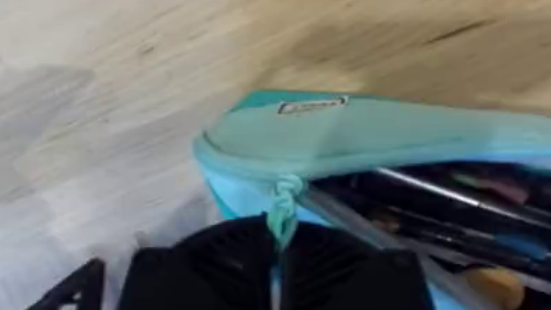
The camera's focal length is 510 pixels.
Input: How far into the scene is the spot at (207, 212), counting from the camera? Tell me briefly.
Output: 30.7cm from the camera.
Input: Distance between the spot at (248, 81) and the spot at (262, 183) please
Answer in a sentence.
Output: They're about 11.3cm apart.
Input: quick q: the spot at (428, 169) farther from cam than the spot at (264, 92)?
Output: no
Input: Find the distance between the spot at (4, 24) and the camera. Answer in a sentence.
Output: I'd estimate 32.7cm.
Input: In terms of distance to the camera, which is greater: the spot at (262, 183) or the spot at (248, 81)? Tell me briefly.
Output: The spot at (248, 81), I'd say.
Input: depth of the spot at (216, 112)
Tell me briefly.
Output: Estimated at 30.3cm.
Input: Distance, the spot at (4, 24) to the spot at (264, 92)? Answer in a sentence.
Output: It comes to 17.6cm.
Input: Tell me how far it is between the spot at (207, 212) and the spot at (428, 169). Answer in a sentence.
Output: That's roughly 13.5cm.
